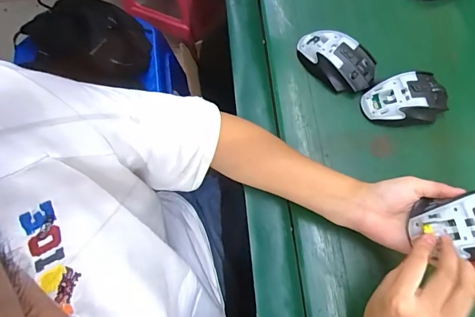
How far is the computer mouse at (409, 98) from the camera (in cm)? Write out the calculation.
Endpoints: (359, 103), (447, 95)
True span: about 11.9 cm
Span in the image = sqrt((447 - 359)^2 + (103 - 95)^2) = 88 px
Focal length: about 370 px
Depth = focal length * true span / span in the image = 370 * 11.9 / 88 = 50.0 cm
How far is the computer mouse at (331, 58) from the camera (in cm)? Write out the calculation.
Endpoints: (305, 34), (370, 87)
True span: about 11.9 cm
Span in the image = sqrt((370 - 305)^2 + (87 - 34)^2) = 84 px
Depth = focal length * true span / span in the image = 370 * 11.9 / 84 = 52.4 cm
